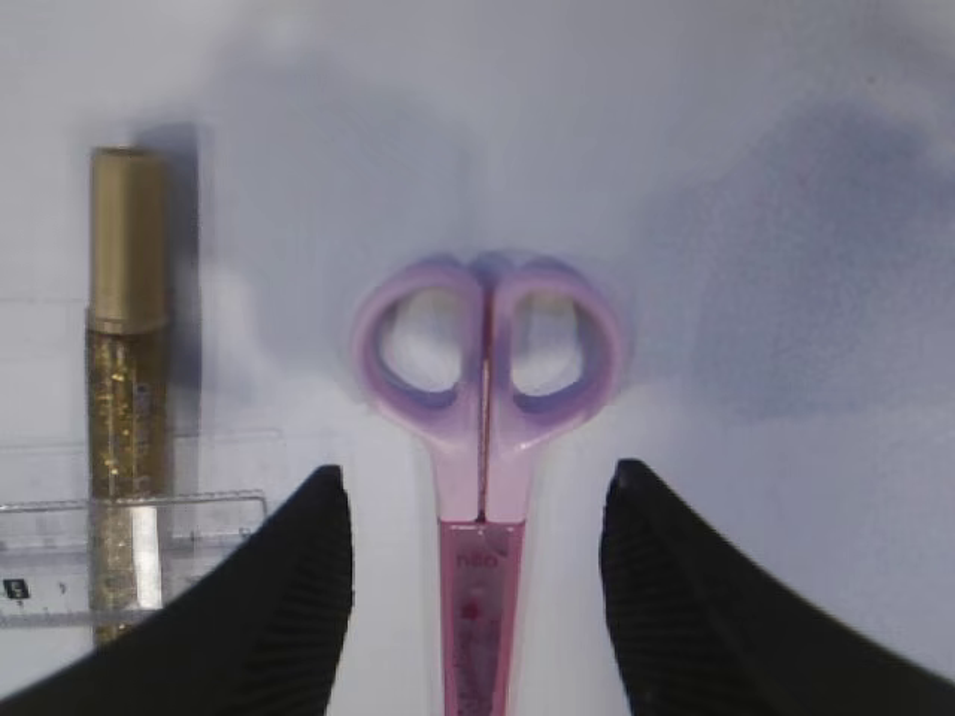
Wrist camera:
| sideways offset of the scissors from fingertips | Right by 0.1 inches. |
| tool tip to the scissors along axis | 1.2 inches. |
